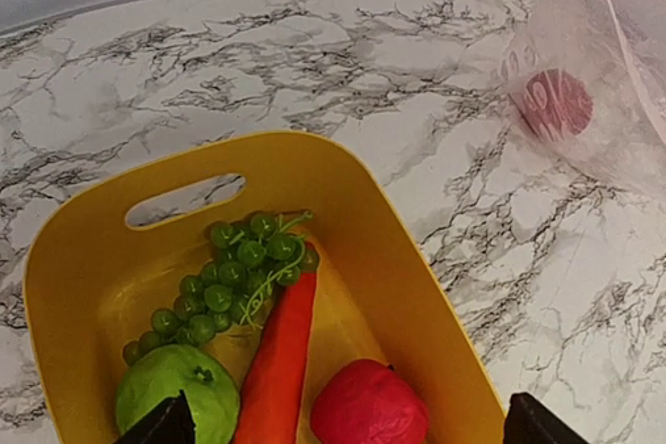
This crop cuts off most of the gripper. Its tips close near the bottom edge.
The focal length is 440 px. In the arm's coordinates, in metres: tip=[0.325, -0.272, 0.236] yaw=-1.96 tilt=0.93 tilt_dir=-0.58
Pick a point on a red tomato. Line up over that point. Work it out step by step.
Red tomato: pixel (368, 414)
Going straight down, the gripper lands at: (277, 409)
Error right in the picture: about 0.051 m
Error up in the picture: about -0.003 m
Picture right, in the arm's axes = (cos(yaw), sin(yaw)) = (cos(-1.96), sin(-1.96)) = (-0.379, -0.925)
Picture up, in the arm's axes = (-sin(yaw), cos(yaw)) = (0.925, -0.379)
Move = error right * picture right + error up * picture up = 0.051 * (-0.379, -0.925) + (-0.003) * (0.925, -0.379) = (-0.022, -0.046) m
Goal = tip + move = (0.325, -0.272) + (-0.022, -0.046) = (0.303, -0.318) m
Length of the move = sqrt((-0.022)^2 + (-0.046)^2) = 0.051 m
Lined up already (within 0.02 m)? 0.051 >= 0.02, so no
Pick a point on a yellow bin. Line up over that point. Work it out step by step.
Yellow bin: pixel (100, 275)
Going straight down, the gripper lands at: (277, 409)
Error right in the picture: about -0.125 m
Error up in the picture: about 0.078 m
Picture right, in the arm's axes = (cos(yaw), sin(yaw)) = (cos(-1.96), sin(-1.96)) = (-0.379, -0.925)
Picture up, in the arm's axes = (-sin(yaw), cos(yaw)) = (0.925, -0.379)
Move = error right * picture right + error up * picture up = -0.125 * (-0.379, -0.925) + 0.078 * (0.925, -0.379) = (0.120, 0.086) m
Goal = tip + move = (0.325, -0.272) + (0.120, 0.086) = (0.445, -0.186) m
Length of the move = sqrt(0.120^2 + 0.086^2) = 0.148 m
Lined up already (within 0.02 m)? 0.148 >= 0.02, so no
